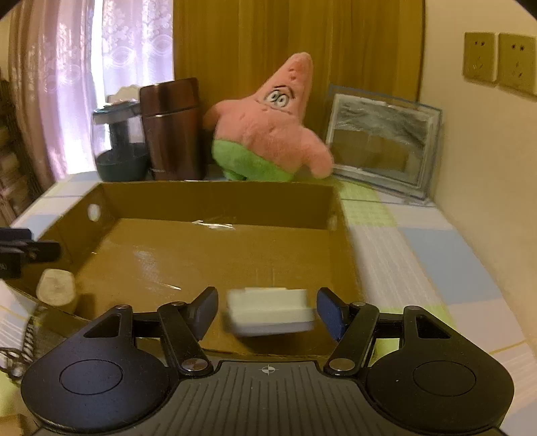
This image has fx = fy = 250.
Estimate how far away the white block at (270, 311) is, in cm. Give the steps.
Actual size: about 2.7 cm
Endpoints: (269, 287), (272, 335)
Apparent size = sqrt((272 - 269)^2 + (335 - 287)^2) = 48 px
Distance = focal length * actual size / apparent size = 250 * 2.7 / 48 = 14.1 cm
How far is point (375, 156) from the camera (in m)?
0.41
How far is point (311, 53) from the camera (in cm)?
38.0
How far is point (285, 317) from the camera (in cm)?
12.9
